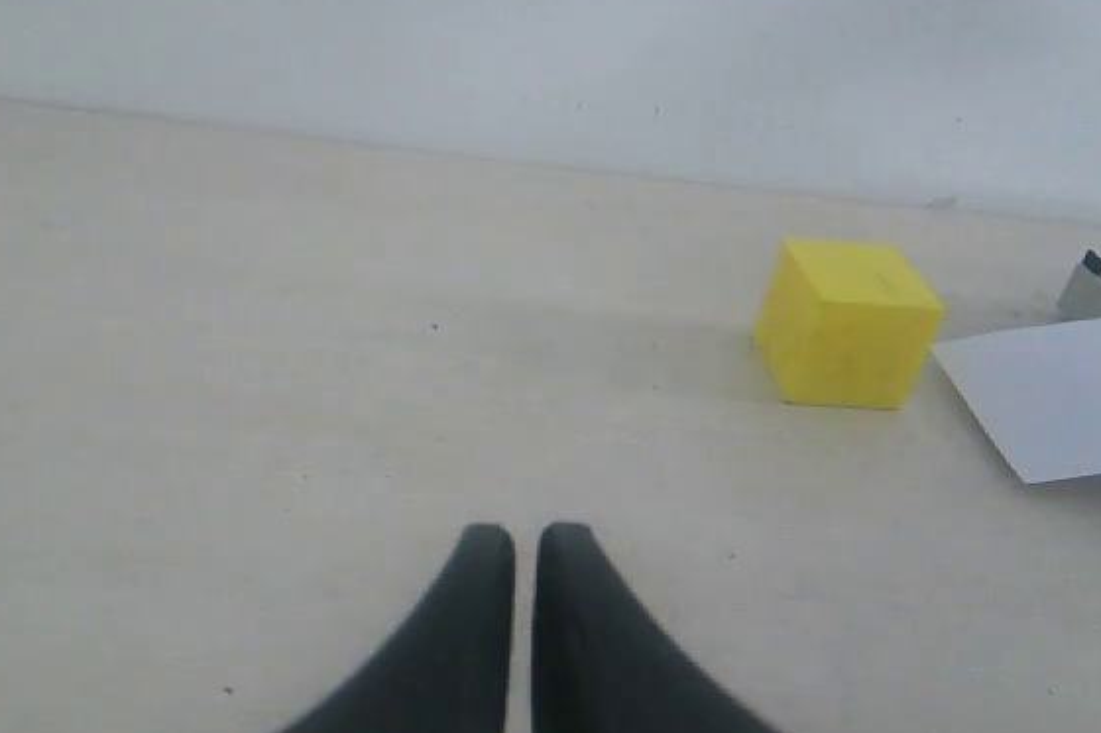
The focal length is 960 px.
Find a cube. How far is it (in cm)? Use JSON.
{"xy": [850, 317], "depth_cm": 45.0}
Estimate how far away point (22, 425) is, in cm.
39.1
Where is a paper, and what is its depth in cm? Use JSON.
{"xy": [1068, 395], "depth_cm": 47.1}
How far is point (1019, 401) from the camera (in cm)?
47.8
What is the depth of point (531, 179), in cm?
66.9
